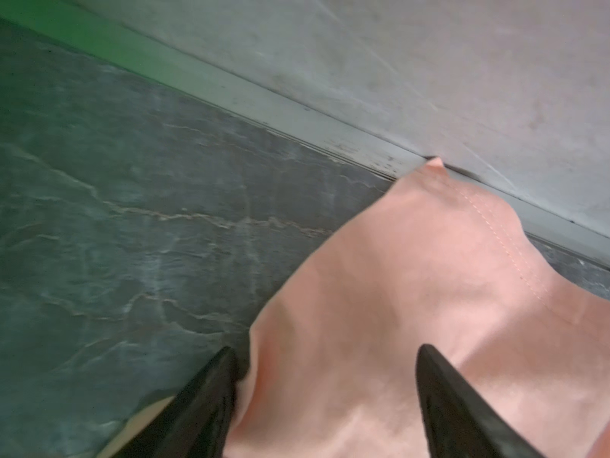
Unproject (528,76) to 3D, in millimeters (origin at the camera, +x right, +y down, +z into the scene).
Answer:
(83, -52, 85)

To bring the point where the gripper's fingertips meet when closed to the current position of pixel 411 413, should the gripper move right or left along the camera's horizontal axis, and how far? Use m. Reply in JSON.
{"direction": "right", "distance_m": 0.034}

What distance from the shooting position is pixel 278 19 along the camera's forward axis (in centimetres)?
9.8

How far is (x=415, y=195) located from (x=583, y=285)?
0.391 ft

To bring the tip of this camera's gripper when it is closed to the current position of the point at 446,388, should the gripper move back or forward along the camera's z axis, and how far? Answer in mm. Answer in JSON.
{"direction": "back", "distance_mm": 29}

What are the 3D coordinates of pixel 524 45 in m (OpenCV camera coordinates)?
(0.073, -0.057, 0.076)

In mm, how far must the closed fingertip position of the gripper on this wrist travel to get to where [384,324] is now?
30

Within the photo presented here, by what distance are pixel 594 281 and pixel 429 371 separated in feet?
0.488

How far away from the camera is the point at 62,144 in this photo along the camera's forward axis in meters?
0.102

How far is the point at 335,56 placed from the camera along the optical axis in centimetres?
10.5

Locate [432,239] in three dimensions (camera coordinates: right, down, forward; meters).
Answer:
(0.061, 0.005, 0.117)

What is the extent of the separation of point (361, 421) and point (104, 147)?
13.9cm

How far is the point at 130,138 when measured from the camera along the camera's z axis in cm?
10.7

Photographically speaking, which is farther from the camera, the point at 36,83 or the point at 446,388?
the point at 36,83

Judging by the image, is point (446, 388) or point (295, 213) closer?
point (446, 388)

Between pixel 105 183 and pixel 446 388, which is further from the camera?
pixel 105 183

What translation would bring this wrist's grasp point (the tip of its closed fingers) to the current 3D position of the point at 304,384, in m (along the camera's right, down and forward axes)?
(-0.008, 0.007, 0.002)

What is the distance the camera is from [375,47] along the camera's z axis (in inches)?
3.73

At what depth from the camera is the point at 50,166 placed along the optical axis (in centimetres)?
10.1

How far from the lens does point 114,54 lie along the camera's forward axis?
112 millimetres

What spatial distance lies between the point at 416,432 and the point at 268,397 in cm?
6.0

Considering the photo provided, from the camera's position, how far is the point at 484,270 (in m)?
0.119

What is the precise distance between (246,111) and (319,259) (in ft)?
0.233

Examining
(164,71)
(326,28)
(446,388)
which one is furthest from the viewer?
(164,71)

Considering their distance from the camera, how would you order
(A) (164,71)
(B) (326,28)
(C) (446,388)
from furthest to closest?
(A) (164,71) > (B) (326,28) > (C) (446,388)

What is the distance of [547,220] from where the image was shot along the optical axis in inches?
6.05

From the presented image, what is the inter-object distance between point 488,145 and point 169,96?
0.501 ft
